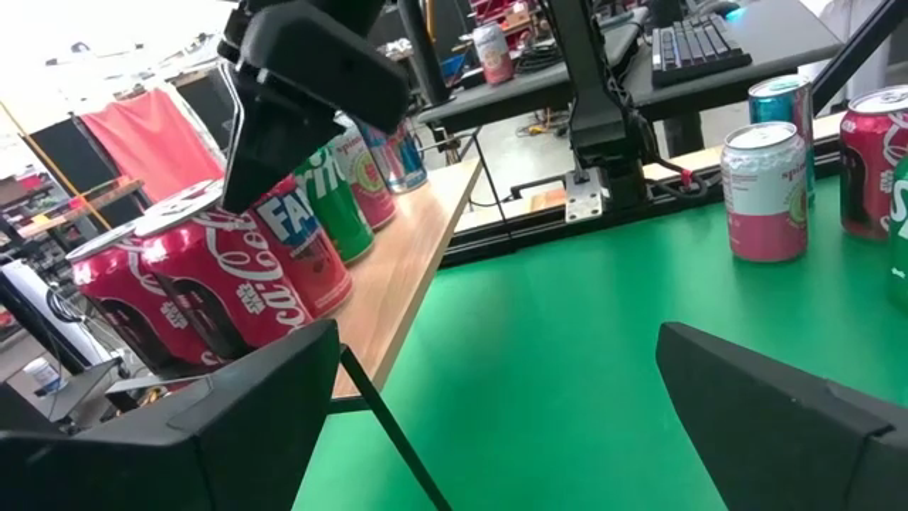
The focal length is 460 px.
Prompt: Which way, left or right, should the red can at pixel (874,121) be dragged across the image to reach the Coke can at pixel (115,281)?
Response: left

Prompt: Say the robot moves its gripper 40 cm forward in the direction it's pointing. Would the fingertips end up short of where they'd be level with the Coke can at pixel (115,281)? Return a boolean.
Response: False

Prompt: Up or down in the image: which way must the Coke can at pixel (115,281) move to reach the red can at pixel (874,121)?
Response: up

